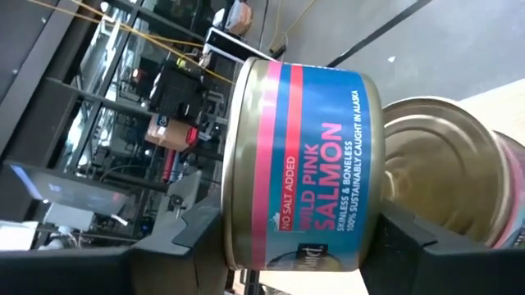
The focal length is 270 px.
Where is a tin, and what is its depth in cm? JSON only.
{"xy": [303, 168], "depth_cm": 7.4}
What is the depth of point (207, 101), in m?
2.497
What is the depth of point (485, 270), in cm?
4.3
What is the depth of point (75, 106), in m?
3.185
